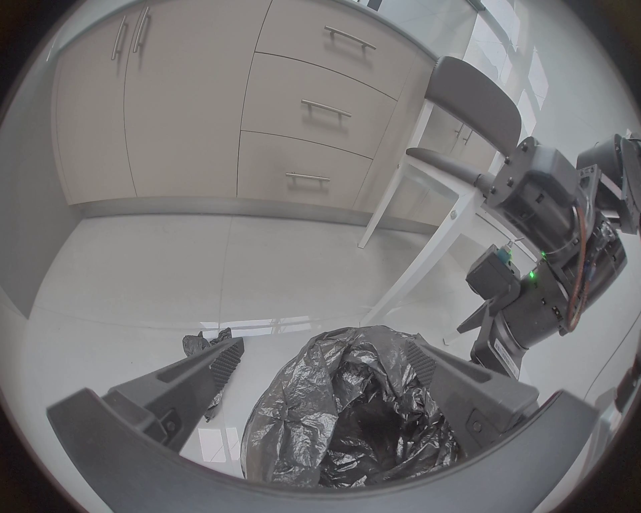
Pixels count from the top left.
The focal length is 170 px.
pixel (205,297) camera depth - 38.5 cm
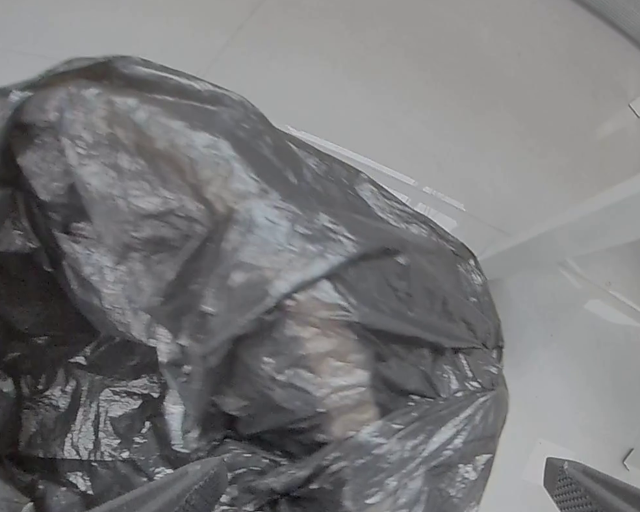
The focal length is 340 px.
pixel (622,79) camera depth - 35.4 cm
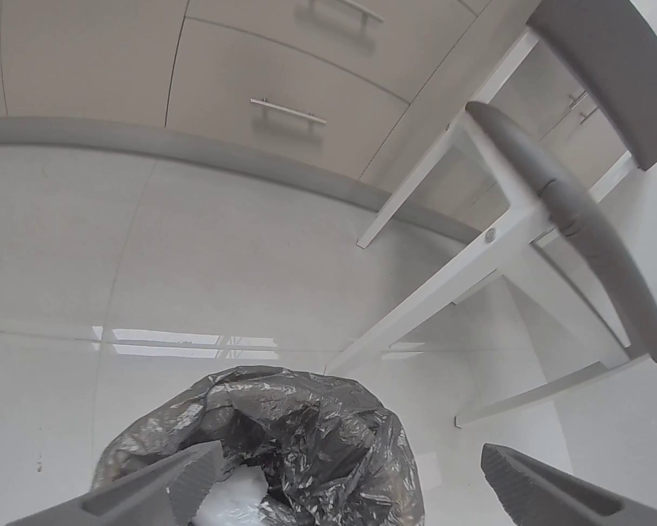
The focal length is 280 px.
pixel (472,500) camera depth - 41.7 cm
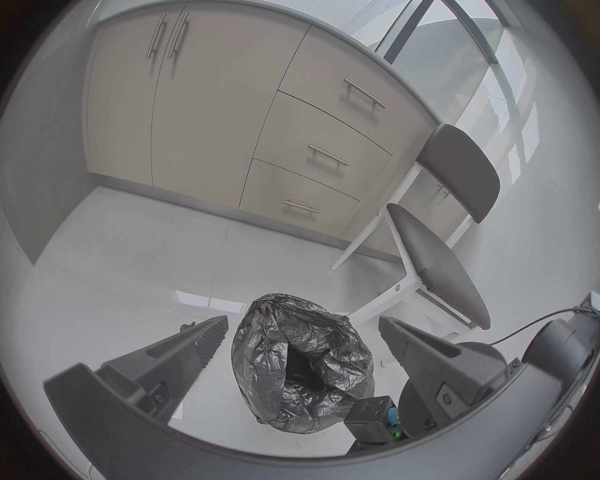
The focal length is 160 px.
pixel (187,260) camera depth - 50.1 cm
